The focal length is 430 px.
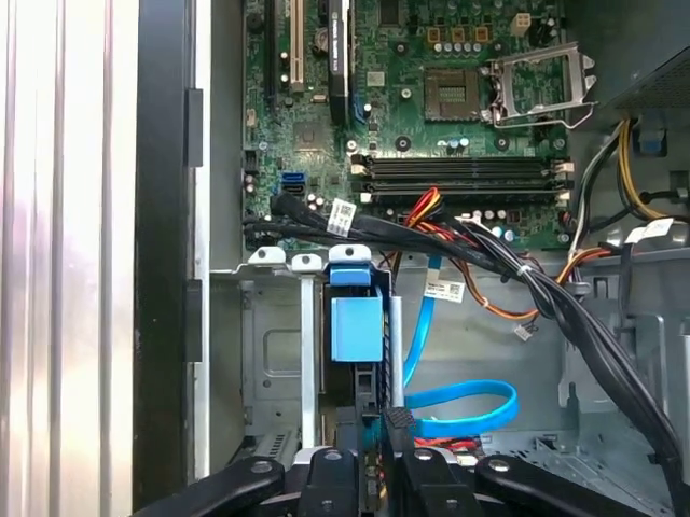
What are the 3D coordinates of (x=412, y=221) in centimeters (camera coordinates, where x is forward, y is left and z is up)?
(25.9, -4.2, 2.5)

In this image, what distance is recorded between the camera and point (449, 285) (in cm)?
27.7

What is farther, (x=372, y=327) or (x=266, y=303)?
(x=266, y=303)

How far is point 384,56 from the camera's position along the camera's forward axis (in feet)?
1.081

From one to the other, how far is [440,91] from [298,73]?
10.9 centimetres

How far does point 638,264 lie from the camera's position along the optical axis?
0.242 m

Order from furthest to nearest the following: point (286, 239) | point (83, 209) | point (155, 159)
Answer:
point (83, 209) → point (286, 239) → point (155, 159)

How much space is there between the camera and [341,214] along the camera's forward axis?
9.69 inches

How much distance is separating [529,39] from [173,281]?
1.056 feet

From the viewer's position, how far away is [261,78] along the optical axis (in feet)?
1.074

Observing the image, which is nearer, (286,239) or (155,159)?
(155,159)

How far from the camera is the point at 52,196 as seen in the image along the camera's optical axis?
13.47 inches

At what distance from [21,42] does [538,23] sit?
0.416m

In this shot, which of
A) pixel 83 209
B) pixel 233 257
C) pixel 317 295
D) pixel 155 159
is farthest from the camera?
pixel 83 209

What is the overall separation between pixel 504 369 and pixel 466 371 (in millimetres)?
29

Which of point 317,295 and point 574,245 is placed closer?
point 317,295

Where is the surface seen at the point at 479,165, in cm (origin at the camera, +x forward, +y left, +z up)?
(31.6, -10.1, 7.3)

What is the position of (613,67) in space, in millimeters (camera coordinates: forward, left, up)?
(278, -179, 129)

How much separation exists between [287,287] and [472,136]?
0.183 m

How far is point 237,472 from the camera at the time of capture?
0.103 m

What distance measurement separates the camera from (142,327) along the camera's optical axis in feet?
0.524

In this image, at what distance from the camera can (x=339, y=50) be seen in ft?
0.846

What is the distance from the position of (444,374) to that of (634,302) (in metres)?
0.140
